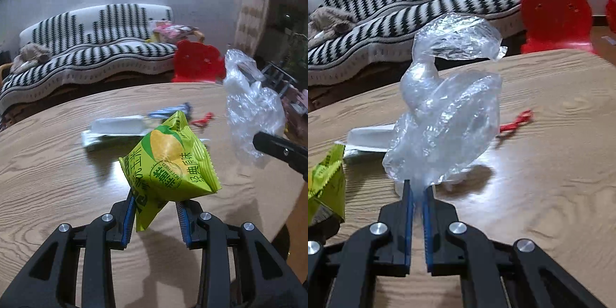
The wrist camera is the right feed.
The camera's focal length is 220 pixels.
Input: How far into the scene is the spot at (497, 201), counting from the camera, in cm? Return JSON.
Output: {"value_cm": 25.5}
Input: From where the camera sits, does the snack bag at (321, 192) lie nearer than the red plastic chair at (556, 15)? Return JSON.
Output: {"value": true}
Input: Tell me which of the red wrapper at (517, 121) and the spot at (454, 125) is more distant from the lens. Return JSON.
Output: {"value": "red wrapper at (517, 121)"}
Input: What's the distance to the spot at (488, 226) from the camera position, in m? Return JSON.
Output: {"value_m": 0.236}
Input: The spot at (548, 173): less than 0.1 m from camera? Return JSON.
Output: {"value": false}
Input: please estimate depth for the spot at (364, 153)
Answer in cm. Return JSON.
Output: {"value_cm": 32.5}
